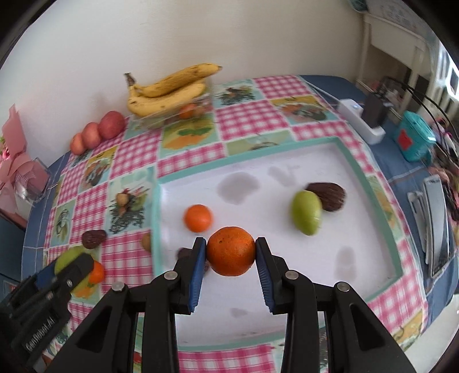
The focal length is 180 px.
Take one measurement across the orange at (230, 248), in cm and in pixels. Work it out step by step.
Real size: about 3.4 cm
Edge pixels: (230, 226), (230, 276)
Size in the image = 276 - 226 = 50 px
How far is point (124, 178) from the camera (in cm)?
29.5
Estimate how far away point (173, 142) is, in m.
0.310
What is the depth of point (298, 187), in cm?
22.9
